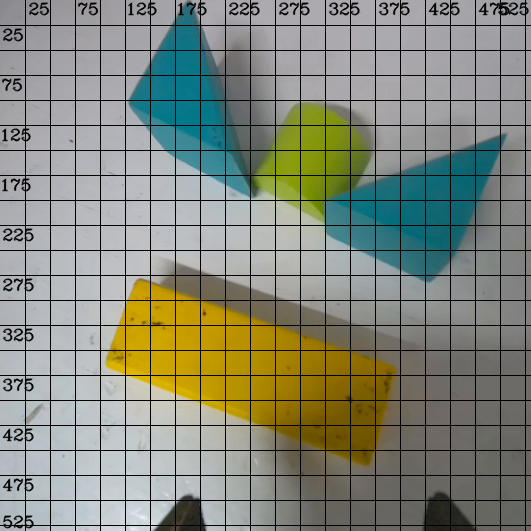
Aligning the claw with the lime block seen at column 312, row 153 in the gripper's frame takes 2 mm to the left and 74 mm up.
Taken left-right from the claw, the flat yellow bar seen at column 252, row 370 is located 20 mm to the left.
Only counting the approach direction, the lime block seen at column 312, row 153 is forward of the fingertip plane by 71 mm.
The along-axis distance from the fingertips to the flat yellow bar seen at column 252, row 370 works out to 34 mm.
